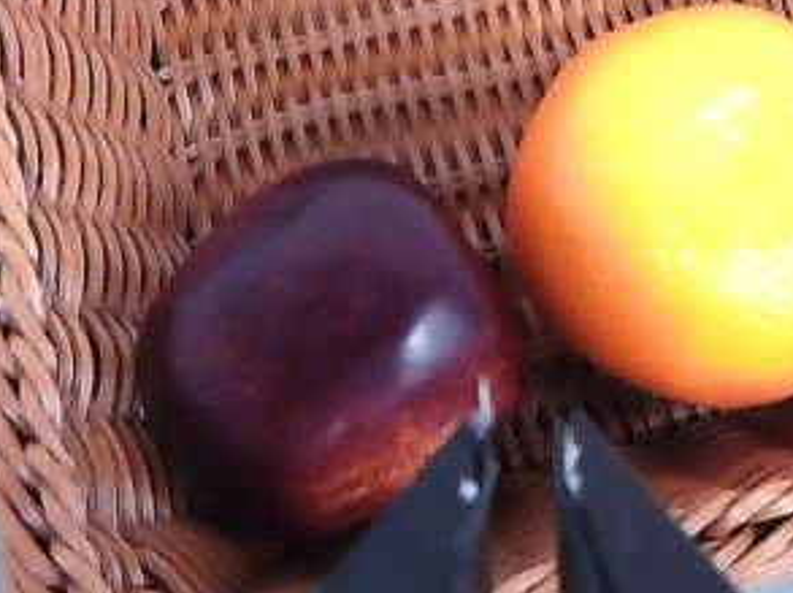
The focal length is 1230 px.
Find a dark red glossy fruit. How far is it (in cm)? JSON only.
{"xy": [323, 339], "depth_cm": 19.8}
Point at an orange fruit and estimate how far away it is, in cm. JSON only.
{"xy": [713, 174], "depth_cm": 21.1}
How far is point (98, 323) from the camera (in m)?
0.221
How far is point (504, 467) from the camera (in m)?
0.252
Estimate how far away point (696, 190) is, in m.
0.210
